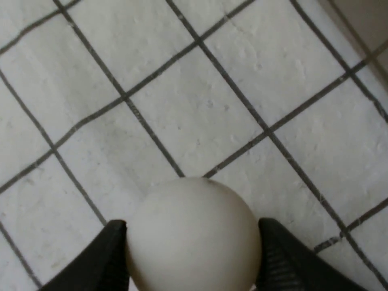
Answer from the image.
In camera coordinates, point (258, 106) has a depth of 7.4 in.
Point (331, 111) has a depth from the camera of 7.2 in.
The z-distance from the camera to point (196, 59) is 7.5 in.
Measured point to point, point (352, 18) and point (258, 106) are 2.4 in apart.
